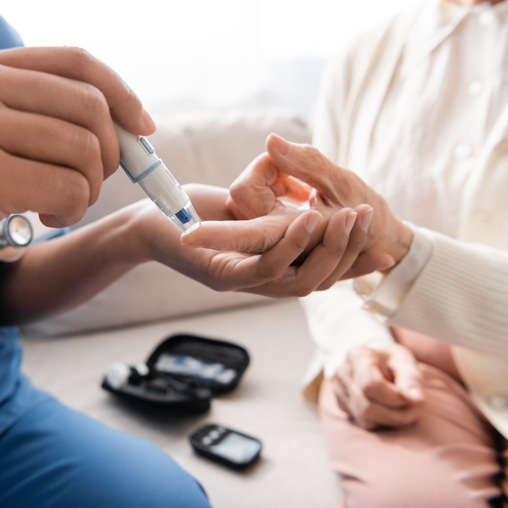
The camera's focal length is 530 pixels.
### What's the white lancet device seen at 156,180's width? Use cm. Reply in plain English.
The span of the white lancet device seen at 156,180 from edge to edge is 1.5cm.

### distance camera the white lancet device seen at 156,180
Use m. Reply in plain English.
The white lancet device seen at 156,180 lies at roughly 0.256m from the camera.

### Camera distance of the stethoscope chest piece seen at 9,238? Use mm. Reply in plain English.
In this image, the depth of the stethoscope chest piece seen at 9,238 is roughly 351mm.

